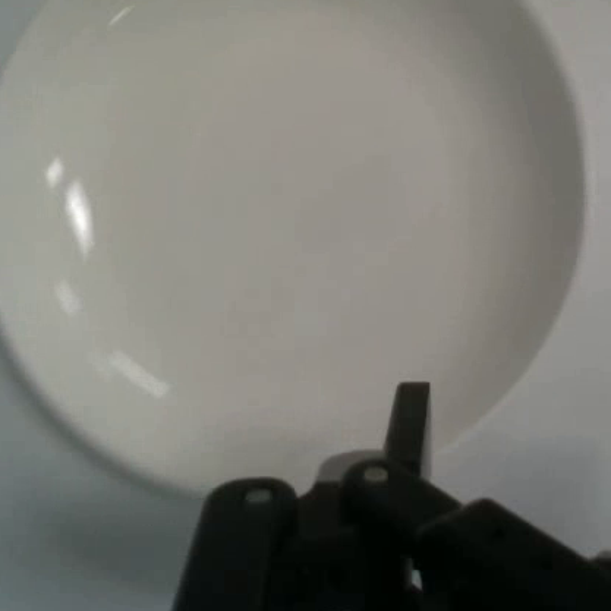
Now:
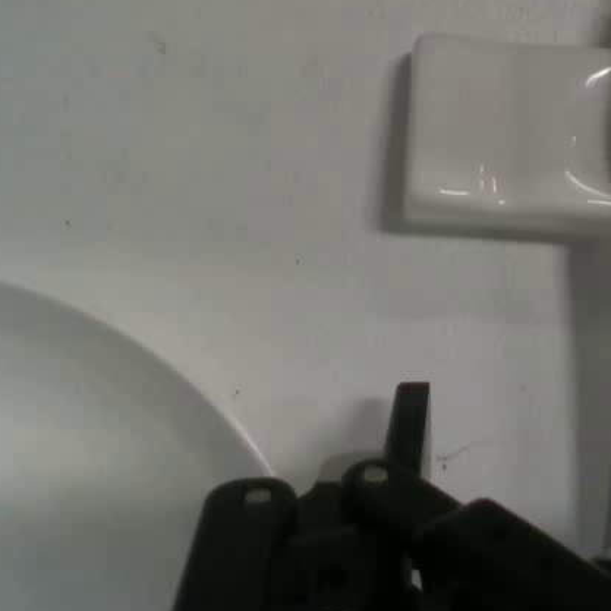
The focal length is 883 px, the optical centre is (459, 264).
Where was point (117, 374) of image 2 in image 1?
out of view
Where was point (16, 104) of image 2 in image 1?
out of view
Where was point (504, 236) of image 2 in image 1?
out of view
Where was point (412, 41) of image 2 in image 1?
out of view
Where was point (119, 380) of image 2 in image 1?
out of view
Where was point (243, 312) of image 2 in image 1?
out of view
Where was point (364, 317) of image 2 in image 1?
out of view
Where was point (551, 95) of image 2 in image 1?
out of view
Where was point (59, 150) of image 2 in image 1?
out of view
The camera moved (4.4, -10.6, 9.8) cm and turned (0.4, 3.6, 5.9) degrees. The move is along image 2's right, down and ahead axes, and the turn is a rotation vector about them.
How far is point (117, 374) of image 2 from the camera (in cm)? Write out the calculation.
Same point in image 1: out of view, so can't triangulate
Estimated depth ≈ 18.6 cm
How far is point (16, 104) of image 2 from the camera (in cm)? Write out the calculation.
Same point in image 1: out of view, so can't triangulate
Estimated depth ≈ 20.6 cm
